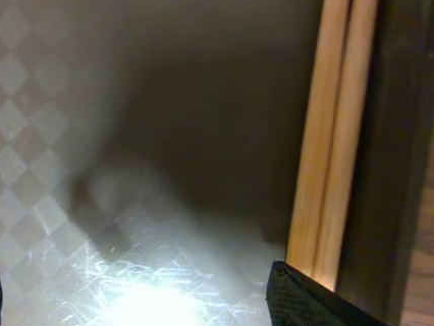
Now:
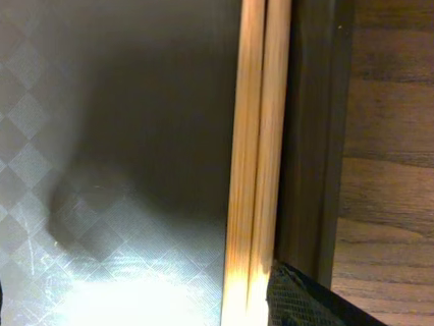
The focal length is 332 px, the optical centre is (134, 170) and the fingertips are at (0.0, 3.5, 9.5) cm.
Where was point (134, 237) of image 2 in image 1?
[191, 250]
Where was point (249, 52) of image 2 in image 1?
[325, 67]
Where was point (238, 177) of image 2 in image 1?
[305, 196]
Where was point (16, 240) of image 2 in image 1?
[74, 244]
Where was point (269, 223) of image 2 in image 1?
[334, 249]
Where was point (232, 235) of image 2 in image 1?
[293, 258]
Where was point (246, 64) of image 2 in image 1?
[321, 79]
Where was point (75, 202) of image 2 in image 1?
[136, 211]
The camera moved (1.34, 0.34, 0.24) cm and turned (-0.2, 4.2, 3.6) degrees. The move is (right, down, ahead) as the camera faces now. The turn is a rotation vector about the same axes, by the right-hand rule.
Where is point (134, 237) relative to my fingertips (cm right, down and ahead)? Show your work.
In image 1: (191, 250)
Lens distortion: small
With the camera's turn undone = (191, 250) rotated by (0.2, -4.2, -3.6) degrees = (171, 245)
Parallax in x = 171 - 134 = 37 px
Pixels from centre = 171 - 134 = 37 px
Depth = (focal length * move right - pixels from centre * move ahead) / parallax = (332 * 1.34 - 37 * 0.24) / 37 = (444.88 - 8.88) / 37 = 436 / 37 = 11.8 cm
Right of the camera = (x - centre x) * depth / focal length = (134 - 134) * 11.8 / 332 = 0.0 cm
Down from the camera = (y - centre y) * depth / focal length = (237 - 170) * 11.8 / 332 = 2.4 cm
From the fingertips = (right, down, depth) - fingertips = (0.0, 2.4, 11.8) - (0.0, 3.5, 9.5) = (0.0, -1.1, 2.3) cm
Would closing now pinch that exact spot? no
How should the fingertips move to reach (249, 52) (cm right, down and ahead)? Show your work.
In image 1: (325, 67)
Lens distortion: small
With the camera's turn undone = (325, 67) rotated by (0.2, -4.2, -3.6) degrees = (288, 59)
Parallax in x = 288 - 249 = 39 px
Pixels from centre = 288 - 134 = 154 px
Depth = (focal length * move right - pixels from centre * move ahead) / parallax = (332 * 1.34 - 154 * 0.24) / 39 = (444.88 - 36.96) / 39 = 407.92 / 39 = 10.5 cm
Right of the camera = (x - centre x) * depth / focal length = (249 - 134) * 10.5 / 332 = 3.6 cm
Down from the camera = (y - centre y) * depth / focal length = (52 - 170) * 10.5 / 332 = -3.7 cm
From the fingertips = (right, down, depth) - fingertips = (3.6, -3.7, 10.5) - (0.0, 3.5, 9.5) = (3.6, -7.2, 1.0) cm
Would closing now pinch that exact spot? no
